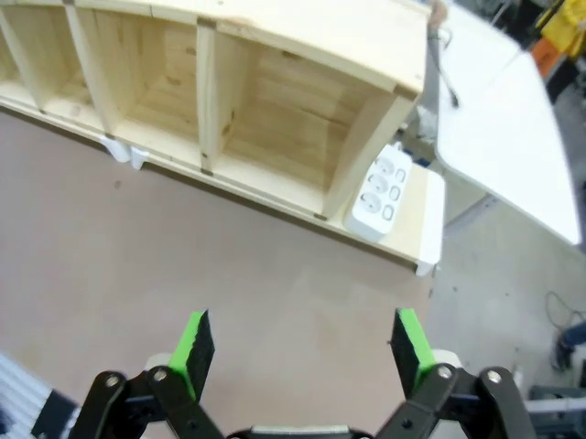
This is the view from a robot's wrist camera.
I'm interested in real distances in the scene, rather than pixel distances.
Measured point to point, the spot at pixel (326, 18) and the spot at pixel (558, 262) are 265.6cm apart.
The spot at pixel (469, 156) and the spot at pixel (225, 308) are 68.6cm apart.
Comparing the spot at pixel (225, 308) with the spot at pixel (558, 262), the nearer to the camera is the spot at pixel (225, 308).
Of the spot at pixel (469, 156) and the spot at pixel (326, 18), the more remote from the camera is the spot at pixel (469, 156).
Along the optical axis, the spot at pixel (90, 257) is offset behind the spot at pixel (105, 48) by 10.3cm.
The depth of the spot at pixel (375, 376) is 48.5cm.
